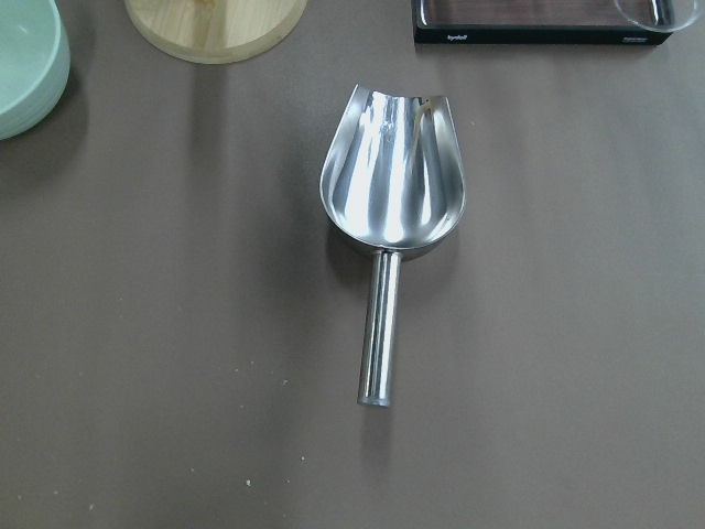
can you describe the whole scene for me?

a silver scoop with a cylindrical handle rests near the middle of a plain grey-brown surface, its open end facing the top of the picture. along the top there's part of a pale green bowl on the left, a round wooden piece, and a black-edged tray-like object with a brown top and something clear and round at its corner. a few small light specks are scattered over the lower left of the surface.

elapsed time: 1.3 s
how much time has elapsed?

1.3 seconds have elapsed.

What's the camera depth reading for the metal scoop at (394,186) (cm)?

35.0

Of the surface at (676,500) and the surface at (617,72), which sits deeper in the scene?

surface at (617,72)

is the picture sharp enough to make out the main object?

yes, the main object is reasonably clear, though the image is a bit soft and grainy.

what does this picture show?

a shiny metal scoop lying on a grey-brown surface, with a few other items partly in view along the top edge.

How long would a straight line from the surface at (391,479) to the metal scoop at (394,186) be (cm)?

19.2

